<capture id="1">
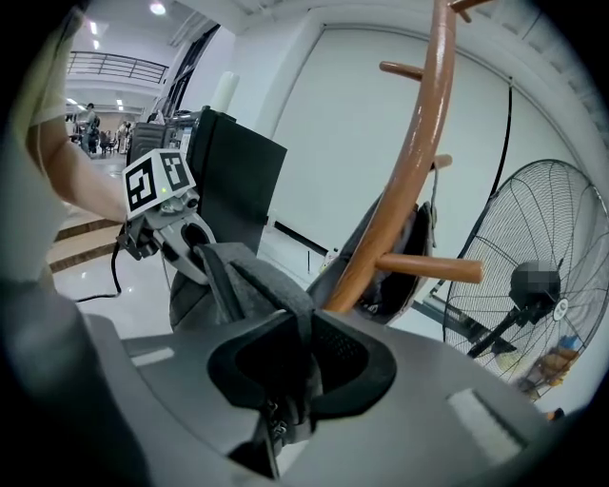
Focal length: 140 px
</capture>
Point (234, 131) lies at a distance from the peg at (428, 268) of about 52.1 cm.
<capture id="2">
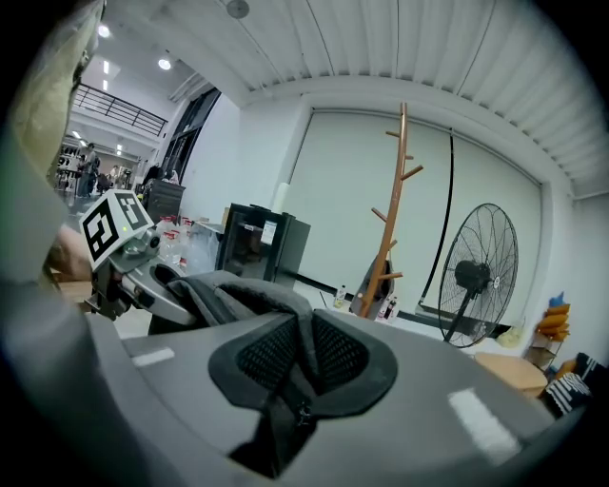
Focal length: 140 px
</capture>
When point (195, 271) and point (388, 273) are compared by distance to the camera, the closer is point (388, 273).
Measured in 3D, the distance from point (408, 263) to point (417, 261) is 8.9 cm.
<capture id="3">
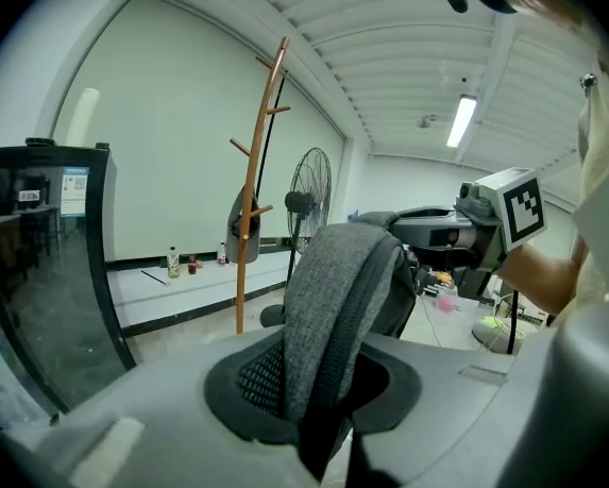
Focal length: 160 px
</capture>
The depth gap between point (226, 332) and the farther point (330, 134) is 126.2 cm.
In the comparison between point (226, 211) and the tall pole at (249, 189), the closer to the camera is the tall pole at (249, 189).
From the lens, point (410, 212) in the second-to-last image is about 120.0 cm away.
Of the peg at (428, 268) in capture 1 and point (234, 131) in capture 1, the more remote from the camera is point (234, 131) in capture 1.
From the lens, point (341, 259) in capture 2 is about 143.3 cm away.
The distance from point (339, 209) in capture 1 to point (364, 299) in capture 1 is 87.6 cm.
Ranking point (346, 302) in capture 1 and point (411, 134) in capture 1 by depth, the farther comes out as point (346, 302) in capture 1.
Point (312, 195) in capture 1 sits 109.5 cm from the camera.
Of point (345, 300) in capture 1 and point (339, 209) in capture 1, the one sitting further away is point (339, 209) in capture 1.
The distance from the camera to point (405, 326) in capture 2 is 109.0 cm.
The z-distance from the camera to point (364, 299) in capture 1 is 22.5 cm.
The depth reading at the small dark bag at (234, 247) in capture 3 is 59.6 cm.
